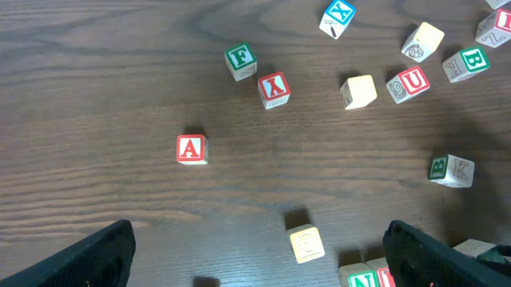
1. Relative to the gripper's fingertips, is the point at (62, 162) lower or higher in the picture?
higher
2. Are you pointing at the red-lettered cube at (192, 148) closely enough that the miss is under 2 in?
nope
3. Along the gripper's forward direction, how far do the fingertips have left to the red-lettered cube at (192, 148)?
7 in
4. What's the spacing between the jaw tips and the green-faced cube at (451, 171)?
11 in
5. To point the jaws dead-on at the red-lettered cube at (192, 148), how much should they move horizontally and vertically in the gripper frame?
left 3 in / down 2 in
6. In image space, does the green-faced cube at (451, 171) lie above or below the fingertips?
above
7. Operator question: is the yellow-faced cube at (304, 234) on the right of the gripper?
yep
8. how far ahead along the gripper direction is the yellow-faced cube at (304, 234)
5 in
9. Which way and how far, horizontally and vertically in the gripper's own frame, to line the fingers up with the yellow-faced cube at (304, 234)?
right 2 in / down 5 in
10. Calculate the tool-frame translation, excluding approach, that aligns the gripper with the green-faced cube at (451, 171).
right 8 in / down 3 in
